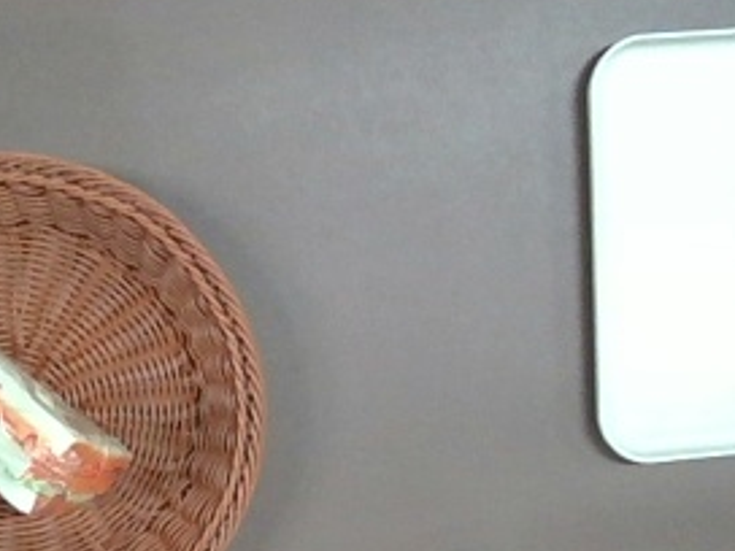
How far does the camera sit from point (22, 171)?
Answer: ~23 inches
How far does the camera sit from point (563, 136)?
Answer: ~27 inches
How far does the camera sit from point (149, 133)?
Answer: ~25 inches
